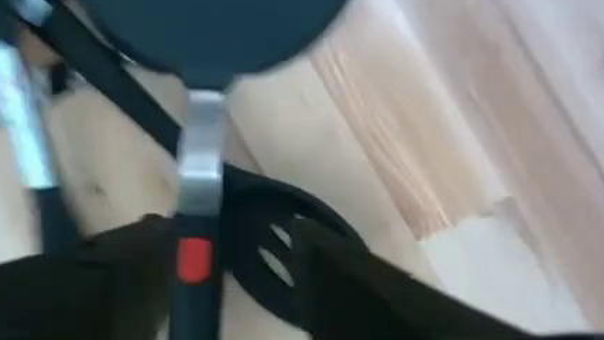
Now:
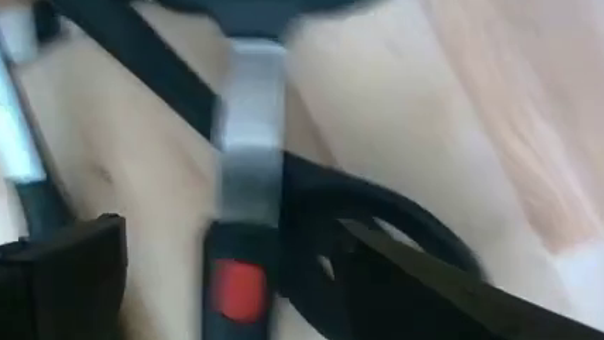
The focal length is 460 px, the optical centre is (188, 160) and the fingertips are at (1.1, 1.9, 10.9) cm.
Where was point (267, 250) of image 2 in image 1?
[213, 228]
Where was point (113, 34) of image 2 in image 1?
[111, 86]
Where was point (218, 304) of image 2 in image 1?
[179, 271]
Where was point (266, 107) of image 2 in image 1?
[212, 136]
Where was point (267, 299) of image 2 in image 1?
[214, 267]
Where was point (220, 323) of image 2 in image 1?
[182, 288]
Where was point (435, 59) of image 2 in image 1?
[328, 105]
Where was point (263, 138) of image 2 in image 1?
[211, 156]
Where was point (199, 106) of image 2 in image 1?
[169, 135]
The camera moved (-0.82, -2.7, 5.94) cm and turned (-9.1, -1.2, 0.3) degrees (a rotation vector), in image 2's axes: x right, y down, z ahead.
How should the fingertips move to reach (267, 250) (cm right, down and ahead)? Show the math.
In image 1: (213, 228)
Lens distortion: small
With the camera's turn undone = (213, 228) rotated by (9.1, 1.2, -0.3) degrees = (223, 154)
Disparity in y = 154 − 250 = -96 px
Pixels from centre = 154 − 160 = -6 px
Depth = (focal length × move down − pixels from centre × move ahead) ÷ disparity = (460 × (-2.7) − (-6) × 5.94) ÷ (-96) = (-1242 − (-35.64)) ÷ (-96) = -1206.36 ÷ (-96) = 12.6 cm
Right of the camera = (x − centre x) × depth ÷ focal length = (267 − 188) × 12.6 ÷ 460 = 2.2 cm
Down from the camera = (y − centre y) × depth ÷ focal length = (250 − 160) × 12.6 ÷ 460 = 2.5 cm
From the fingertips = (right, down, depth) − fingertips = (2.2, 2.5, 12.6) − (1.1, 1.9, 10.9) = (1.1, 0.6, 1.7) cm
Would closing now pinch that exact spot? maybe
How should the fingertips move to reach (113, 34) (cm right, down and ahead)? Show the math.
In image 1: (111, 86)
Lens distortion: small
With the camera's turn undone = (111, 86) rotated by (9.1, 1.2, -0.3) degrees = (117, 9)
Disparity in y = 9 − 34 = -25 px
Pixels from centre = 9 − 160 = -151 px
Depth = (focal length × move down − pixels from centre × move ahead) ÷ disparity = (460 × (-2.7) − (-151) × 5.94) ÷ (-25) = (-1242 − (-896.94)) ÷ (-25) = -345.06 ÷ (-25) = 13.8 cm
Right of the camera = (x − centre x) × depth ÷ focal length = (113 − 188) × 13.8 ÷ 460 = -2.2 cm
Down from the camera = (y − centre y) × depth ÷ focal length = (34 − 160) × 13.8 ÷ 460 = -3.8 cm
From the fingertips = (right, down, depth) − fingertips = (-2.2, -3.8, 13.8) − (1.1, 1.9, 10.9) = (-3.3, -5.7, 2.9) cm
Would closing now pinch that exact spot? no
